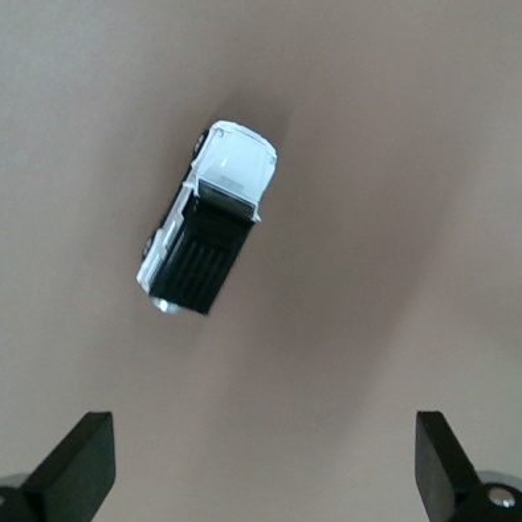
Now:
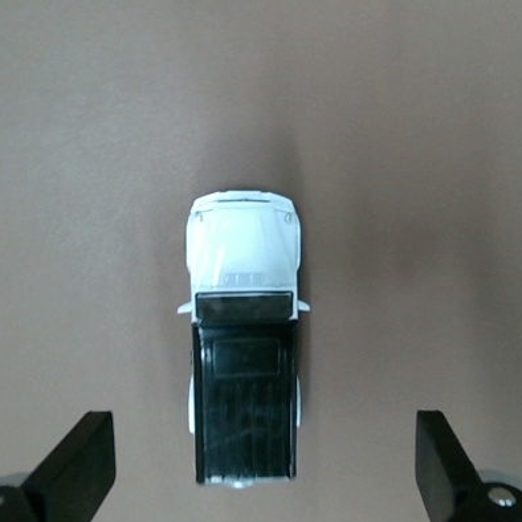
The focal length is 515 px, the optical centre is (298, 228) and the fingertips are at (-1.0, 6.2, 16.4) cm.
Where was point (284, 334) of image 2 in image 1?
[244, 227]
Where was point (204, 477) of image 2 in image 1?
[154, 292]
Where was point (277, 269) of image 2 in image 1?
[252, 188]
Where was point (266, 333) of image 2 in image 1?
[234, 221]
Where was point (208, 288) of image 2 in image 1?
[207, 179]
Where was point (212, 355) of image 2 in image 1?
[196, 218]
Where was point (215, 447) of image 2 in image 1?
[170, 275]
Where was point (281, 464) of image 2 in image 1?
[204, 304]
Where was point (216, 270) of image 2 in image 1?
[216, 171]
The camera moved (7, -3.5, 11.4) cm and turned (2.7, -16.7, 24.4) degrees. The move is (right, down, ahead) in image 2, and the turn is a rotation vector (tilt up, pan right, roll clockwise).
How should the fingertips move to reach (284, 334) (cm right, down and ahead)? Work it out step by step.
In image 1: (244, 227)
Lens distortion: small
Without the rotation = (244, 227) rotated by (-2.7, 16.7, -24.4) degrees = (401, 242)
Shift in x = 401 - 284 = 117 px
Pixels from centre = 401 - 298 = 103 px
Depth = (focal length · move right - pixels from centre · move ahead) / shift = (515 · 7 - 103 · 11.4) / 117 = (3605 - 1174.2) / 117 = 2430.8 / 117 = 20.8 cm
Right of the camera = (x - centre x) · depth / focal length = (284 - 298) · 20.8 / 515 = -0.6 cm
Down from the camera = (y - centre y) · depth / focal length = (334 - 228) · 20.8 / 515 = 4.3 cm
Offset = (right, down, depth) - fingertips = (-0.6, 4.3, 20.8) - (-1.0, 6.2, 16.4) = (0.4, -1.9, 4.4) cm
If I closed now, would that point be between the fingertips? no
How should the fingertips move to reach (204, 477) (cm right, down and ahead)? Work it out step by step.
In image 1: (154, 292)
Lens distortion: small
Without the rotation = (154, 292) rotated by (-2.7, 16.7, -24.4) degrees = (346, 336)
Shift in x = 346 - 204 = 142 px
Pixels from centre = 346 - 298 = 48 px
Depth = (focal length · move right - pixels from centre · move ahead) / shift = (515 · 7 - 48 · 11.4) / 142 = (3605 - 547.2) / 142 = 3057.8 / 142 = 21.5 cm
Right of the camera = (x - centre x) · depth / focal length = (204 - 298) · 21.5 / 515 = -3.9 cm
Down from the camera = (y - centre y) · depth / focal length = (477 - 228) · 21.5 / 515 = 10.4 cm
Offset = (right, down, depth) - fingertips = (-3.9, 10.4, 21.5) - (-1.0, 6.2, 16.4) = (-2.9, 4.2, 5.1) cm
If I closed now, would that point be between the fingertips? no
